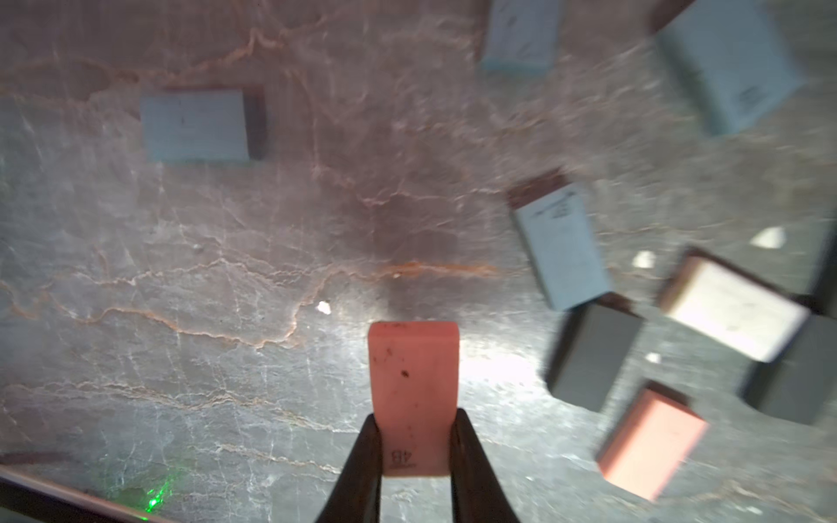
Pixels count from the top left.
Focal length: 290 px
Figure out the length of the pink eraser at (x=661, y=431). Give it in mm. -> 46mm
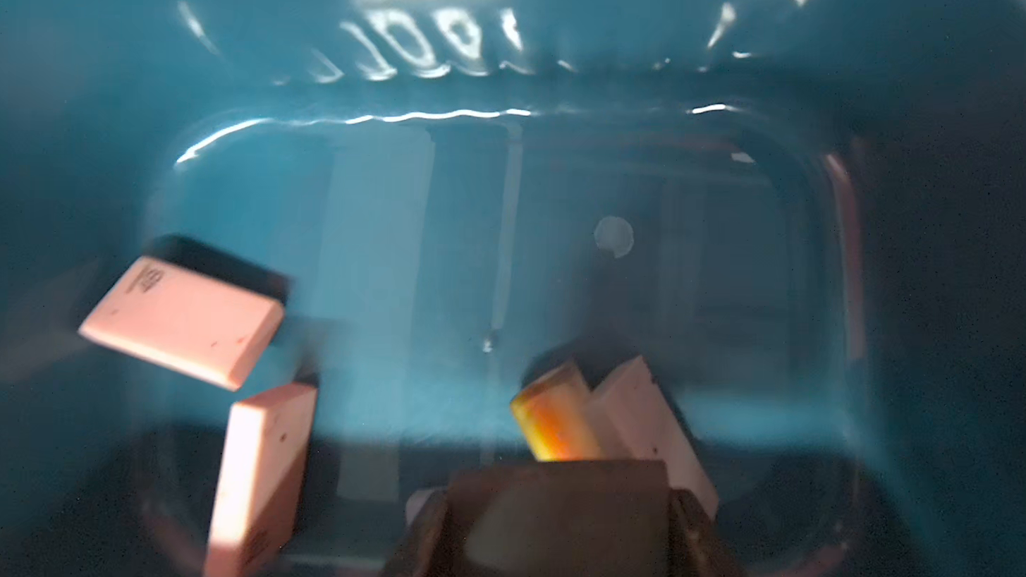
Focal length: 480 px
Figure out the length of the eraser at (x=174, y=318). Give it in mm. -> 48mm
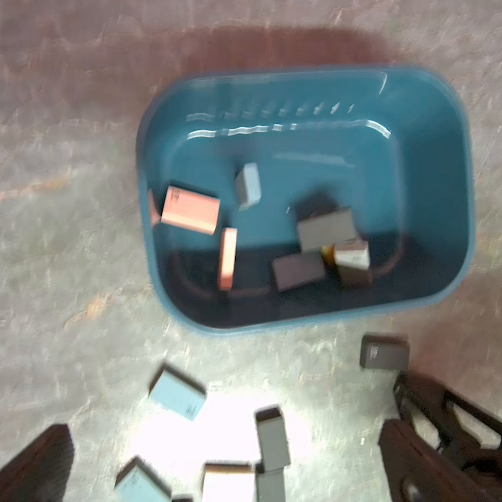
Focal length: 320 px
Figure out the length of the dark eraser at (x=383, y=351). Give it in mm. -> 48mm
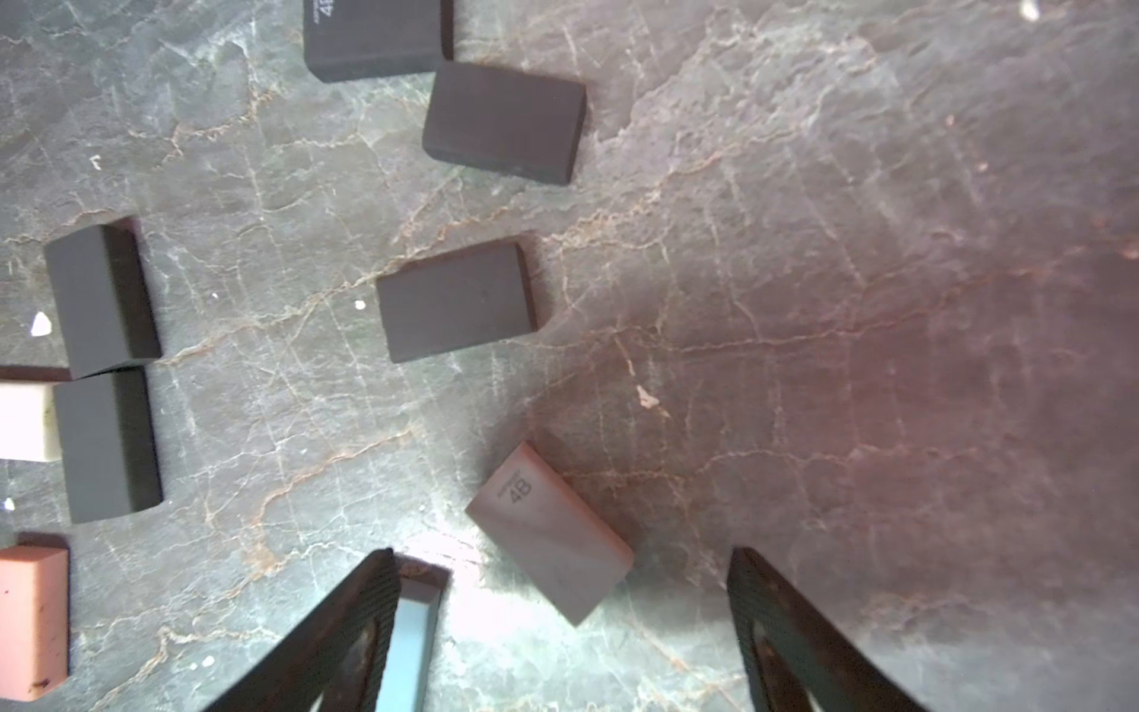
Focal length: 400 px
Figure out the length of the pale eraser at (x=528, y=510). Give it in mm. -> 44mm
